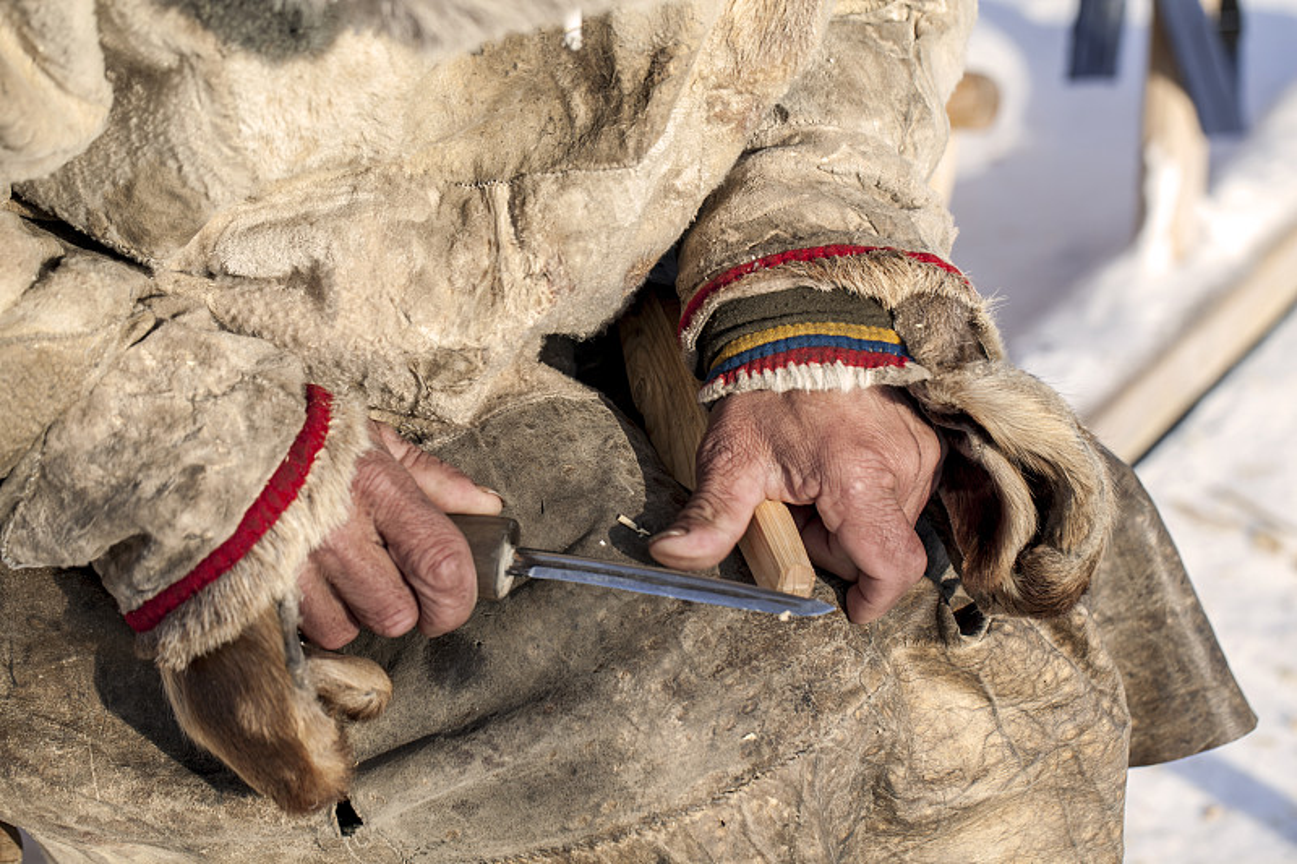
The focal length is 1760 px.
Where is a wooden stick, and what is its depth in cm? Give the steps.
Pixel: (684, 440)
Opposite edges: (623, 316), (798, 595)
Span in pixels = √((798 − 623)² + (595 − 316)²) = 329 px
Real span ≈ 16.2 cm
Depth = focal length × real span / span in pixels = 1760 × 16.2 / 329 = 86.7 cm
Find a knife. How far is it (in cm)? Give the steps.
Pixel: (607, 573)
Opposite edges: (451, 521), (834, 608)
Span in pixels = √((834 − 451)² + (608 − 521)²) = 393 px
Real span ≈ 16.5 cm
Depth = focal length × real span / span in pixels = 1760 × 16.5 / 393 = 73.9 cm
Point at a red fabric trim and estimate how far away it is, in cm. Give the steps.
Pixel: (796, 256)
Opposite edges: (686, 305), (958, 269)
Span in pixels = √((958 − 686)² + (305 − 269)²) = 274 px
Real span ≈ 12.3 cm
Depth = focal length × real span / span in pixels = 1760 × 12.3 / 274 = 79.0 cm
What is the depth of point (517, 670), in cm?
75.9
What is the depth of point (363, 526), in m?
0.74
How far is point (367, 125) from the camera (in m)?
0.74
